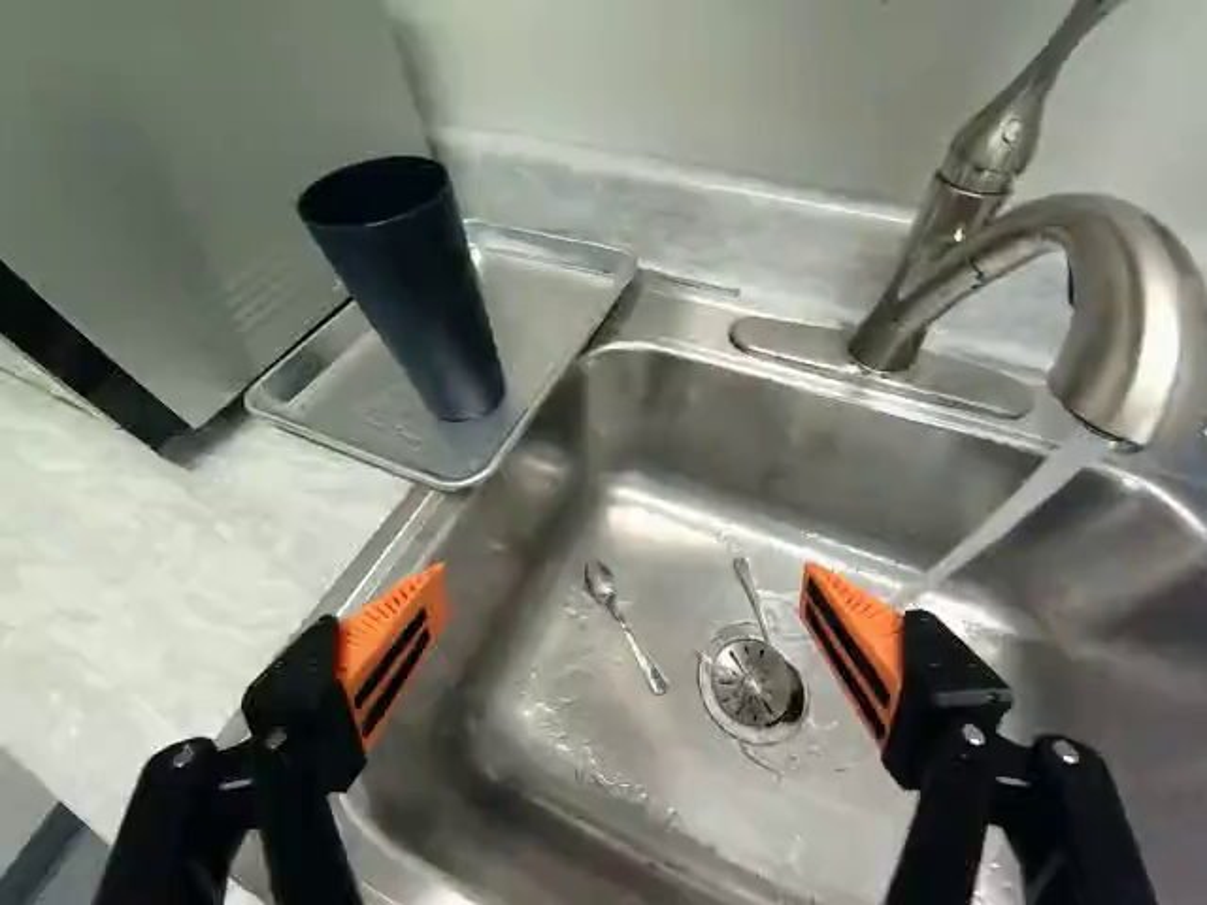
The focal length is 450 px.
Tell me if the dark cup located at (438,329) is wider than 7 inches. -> No
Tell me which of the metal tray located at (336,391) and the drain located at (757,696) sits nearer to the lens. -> The metal tray
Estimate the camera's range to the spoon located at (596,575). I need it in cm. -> 51.2 centimeters
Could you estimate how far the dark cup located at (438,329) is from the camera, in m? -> 0.301 meters
